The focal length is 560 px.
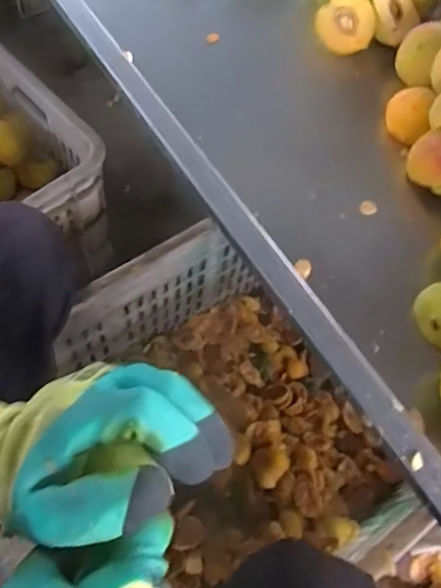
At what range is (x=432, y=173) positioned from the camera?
1.604 feet

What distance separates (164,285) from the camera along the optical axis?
65.3 cm

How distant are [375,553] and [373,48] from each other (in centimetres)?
49.7

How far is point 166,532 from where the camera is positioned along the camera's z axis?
0.296m

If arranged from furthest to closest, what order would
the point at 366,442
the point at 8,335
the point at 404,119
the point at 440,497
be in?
the point at 366,442 → the point at 404,119 → the point at 8,335 → the point at 440,497

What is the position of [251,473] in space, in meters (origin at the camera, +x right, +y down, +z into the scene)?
(0.032, 0.189, 0.622)

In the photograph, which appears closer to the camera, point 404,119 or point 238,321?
point 404,119

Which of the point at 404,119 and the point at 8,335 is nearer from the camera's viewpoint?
the point at 8,335

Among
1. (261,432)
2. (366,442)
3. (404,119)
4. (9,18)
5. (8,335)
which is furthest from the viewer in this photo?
(9,18)

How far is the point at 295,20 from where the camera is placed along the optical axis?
2.059ft

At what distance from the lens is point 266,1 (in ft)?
2.096

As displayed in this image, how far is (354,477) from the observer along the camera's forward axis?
68.8cm

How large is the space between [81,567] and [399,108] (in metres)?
0.462

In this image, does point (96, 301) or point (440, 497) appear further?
point (96, 301)

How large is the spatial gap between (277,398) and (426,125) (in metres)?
0.389

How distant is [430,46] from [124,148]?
65.2cm

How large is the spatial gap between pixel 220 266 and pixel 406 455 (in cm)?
40.5

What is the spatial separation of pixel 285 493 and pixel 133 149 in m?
0.686

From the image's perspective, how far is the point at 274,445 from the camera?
2.127 ft

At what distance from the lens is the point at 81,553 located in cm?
27.9

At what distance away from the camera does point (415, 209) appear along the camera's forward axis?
518mm

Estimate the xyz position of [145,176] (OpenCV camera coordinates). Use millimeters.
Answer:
(-139, -217, 1025)

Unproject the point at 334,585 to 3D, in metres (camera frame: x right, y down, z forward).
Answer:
(0.119, 0.303, 0.624)
